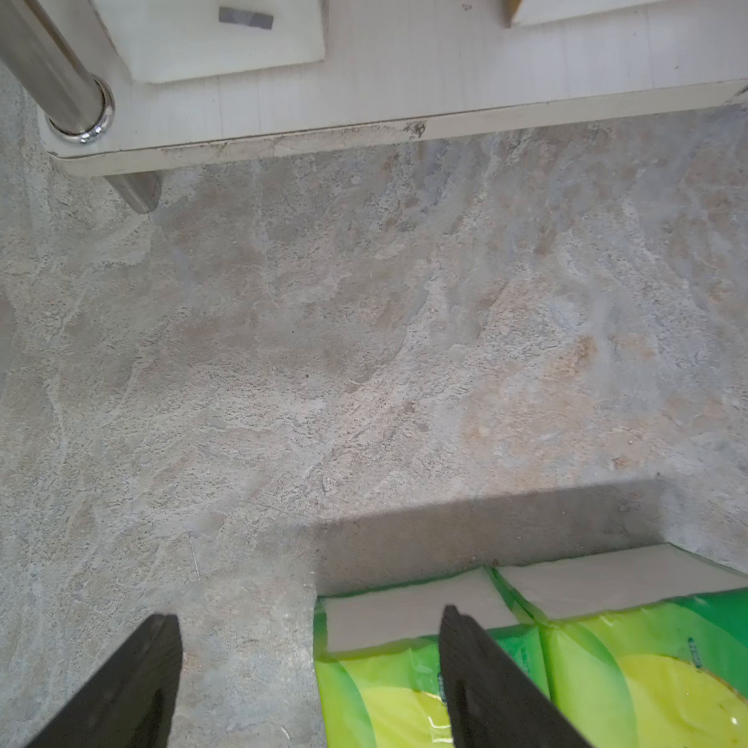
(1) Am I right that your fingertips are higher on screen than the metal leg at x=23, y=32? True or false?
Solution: False.
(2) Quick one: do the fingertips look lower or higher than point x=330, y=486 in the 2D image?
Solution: Lower.
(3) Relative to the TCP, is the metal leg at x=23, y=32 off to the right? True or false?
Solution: False.
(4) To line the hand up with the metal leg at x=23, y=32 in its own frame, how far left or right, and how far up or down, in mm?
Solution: 95 to the left and 125 up
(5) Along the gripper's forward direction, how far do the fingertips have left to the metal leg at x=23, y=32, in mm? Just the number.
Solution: 112
